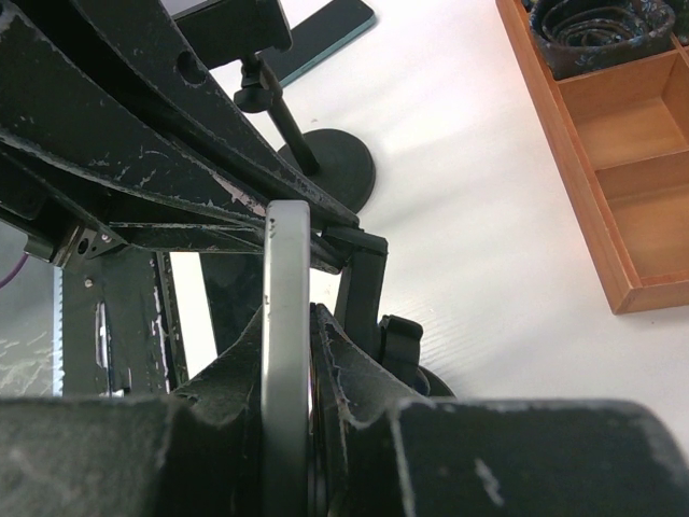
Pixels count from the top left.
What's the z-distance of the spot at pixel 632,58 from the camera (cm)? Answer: Maybe 36.0 centimetres.
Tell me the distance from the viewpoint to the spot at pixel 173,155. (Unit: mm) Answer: Approximately 116 millimetres.
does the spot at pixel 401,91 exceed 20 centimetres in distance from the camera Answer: Yes
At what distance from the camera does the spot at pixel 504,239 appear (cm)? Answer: Somewhere near 38.2 centimetres.
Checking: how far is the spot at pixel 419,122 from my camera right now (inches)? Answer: About 17.9 inches.
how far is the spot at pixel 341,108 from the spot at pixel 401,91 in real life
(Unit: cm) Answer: That's roughly 6.3 centimetres.
